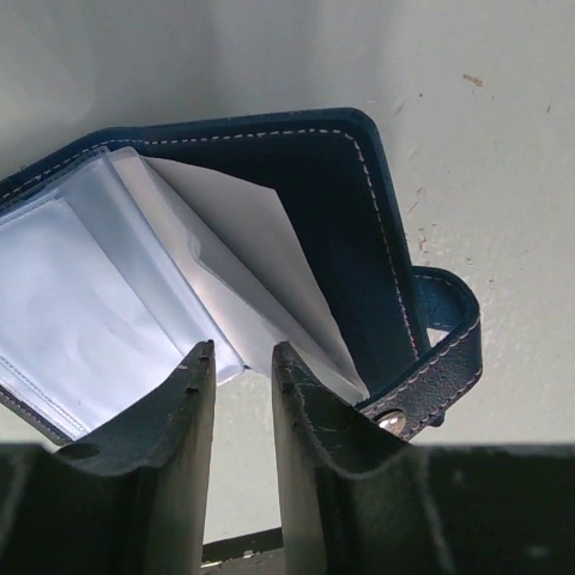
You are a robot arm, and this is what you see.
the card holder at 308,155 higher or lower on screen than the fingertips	higher
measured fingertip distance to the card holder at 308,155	6 centimetres
